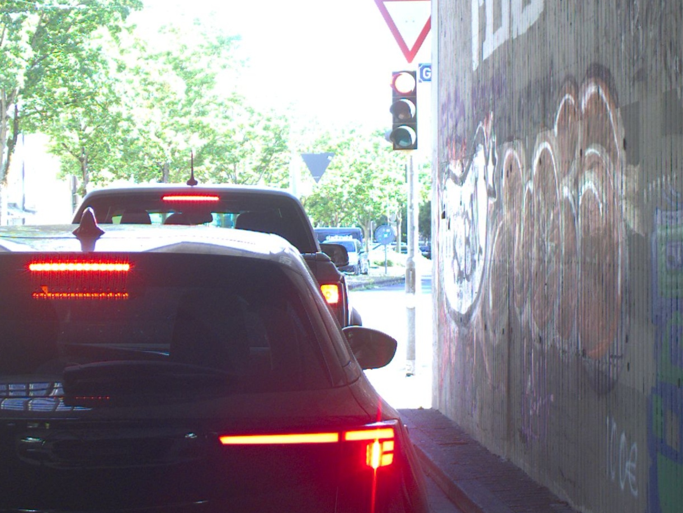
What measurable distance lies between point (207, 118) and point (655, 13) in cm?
6878

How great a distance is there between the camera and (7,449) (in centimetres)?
423

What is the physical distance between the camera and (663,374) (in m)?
8.14

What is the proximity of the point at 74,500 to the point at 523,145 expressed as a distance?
8.01 meters

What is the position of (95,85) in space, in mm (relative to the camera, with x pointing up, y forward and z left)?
(5448, 61158, 7888)

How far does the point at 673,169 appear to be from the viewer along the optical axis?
26.3ft

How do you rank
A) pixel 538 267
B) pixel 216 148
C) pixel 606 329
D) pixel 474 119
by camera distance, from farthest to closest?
pixel 216 148 > pixel 474 119 > pixel 538 267 > pixel 606 329

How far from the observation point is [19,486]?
431cm

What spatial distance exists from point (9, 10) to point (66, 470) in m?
53.2

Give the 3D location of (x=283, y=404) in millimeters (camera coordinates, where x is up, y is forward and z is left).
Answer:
(-343, 4482, 136)

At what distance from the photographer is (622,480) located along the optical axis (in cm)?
905

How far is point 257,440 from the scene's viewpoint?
4.37m

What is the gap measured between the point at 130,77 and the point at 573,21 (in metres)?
46.9

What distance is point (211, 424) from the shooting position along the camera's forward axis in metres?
4.34

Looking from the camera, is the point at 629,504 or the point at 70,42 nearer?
the point at 629,504

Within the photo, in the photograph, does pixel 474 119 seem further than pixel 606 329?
Yes

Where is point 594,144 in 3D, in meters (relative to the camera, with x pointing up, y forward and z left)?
(0.56, 9.70, -1.27)

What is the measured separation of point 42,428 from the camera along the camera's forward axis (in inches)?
172

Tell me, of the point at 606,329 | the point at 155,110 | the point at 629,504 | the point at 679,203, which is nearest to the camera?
the point at 679,203

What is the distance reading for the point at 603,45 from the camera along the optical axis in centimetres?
956

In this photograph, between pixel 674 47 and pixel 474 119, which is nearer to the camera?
pixel 674 47

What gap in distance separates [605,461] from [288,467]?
17.8ft

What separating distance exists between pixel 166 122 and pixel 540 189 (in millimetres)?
56215
